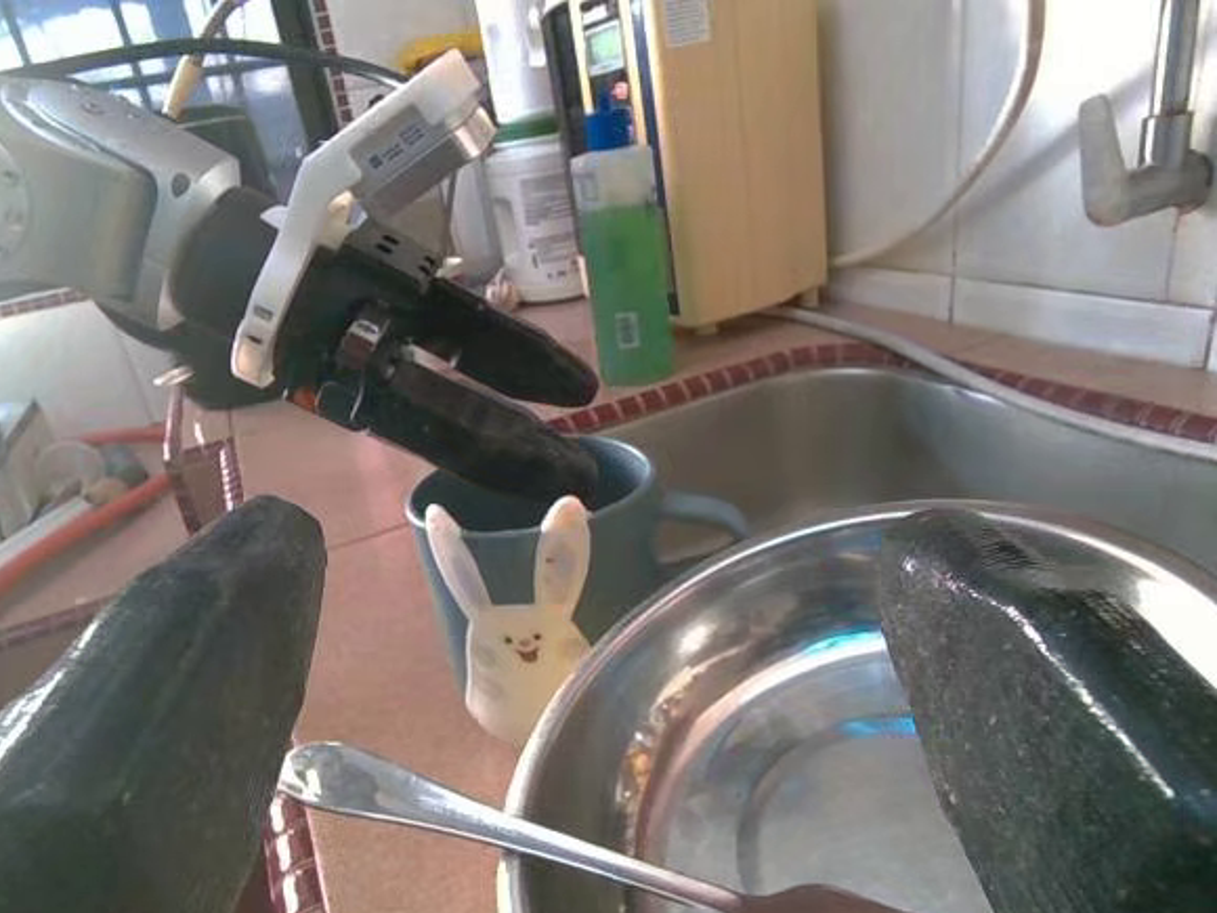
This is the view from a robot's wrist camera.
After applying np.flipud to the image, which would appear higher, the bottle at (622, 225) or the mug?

the mug

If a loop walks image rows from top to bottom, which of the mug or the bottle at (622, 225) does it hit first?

the bottle

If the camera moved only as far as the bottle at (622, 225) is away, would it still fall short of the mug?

no

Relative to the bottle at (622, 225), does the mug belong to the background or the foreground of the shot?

the foreground

